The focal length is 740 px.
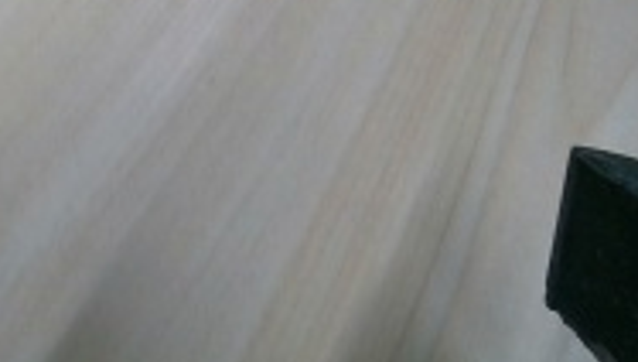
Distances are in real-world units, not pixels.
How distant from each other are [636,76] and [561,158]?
2.6 cm

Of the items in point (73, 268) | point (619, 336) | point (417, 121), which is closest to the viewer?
point (619, 336)

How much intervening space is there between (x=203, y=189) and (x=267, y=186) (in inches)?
0.46

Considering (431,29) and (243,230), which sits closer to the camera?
(243,230)

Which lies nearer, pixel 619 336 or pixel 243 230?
pixel 619 336

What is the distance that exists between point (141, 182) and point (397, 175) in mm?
46

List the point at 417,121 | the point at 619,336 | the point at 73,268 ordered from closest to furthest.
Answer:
the point at 619,336
the point at 73,268
the point at 417,121

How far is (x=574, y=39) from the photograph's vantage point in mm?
156

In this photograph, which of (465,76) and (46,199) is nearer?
(46,199)

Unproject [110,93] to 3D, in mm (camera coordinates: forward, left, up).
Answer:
(137, 40, 17)

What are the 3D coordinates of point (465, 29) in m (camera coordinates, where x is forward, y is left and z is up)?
(0.154, -0.029, 0.031)

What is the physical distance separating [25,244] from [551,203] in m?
0.093

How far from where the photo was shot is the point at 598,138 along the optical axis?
0.482 feet

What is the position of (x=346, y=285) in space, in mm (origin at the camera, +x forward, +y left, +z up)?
(127, -4, -17)

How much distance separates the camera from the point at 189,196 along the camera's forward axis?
13.0 cm

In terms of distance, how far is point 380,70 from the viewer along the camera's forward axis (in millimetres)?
147

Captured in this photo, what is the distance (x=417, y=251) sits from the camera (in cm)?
13.2

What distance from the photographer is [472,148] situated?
142mm

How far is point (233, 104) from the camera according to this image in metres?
0.139

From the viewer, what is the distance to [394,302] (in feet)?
0.417

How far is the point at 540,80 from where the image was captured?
15.1 cm

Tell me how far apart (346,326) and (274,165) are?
31mm

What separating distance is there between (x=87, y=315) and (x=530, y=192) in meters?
0.081
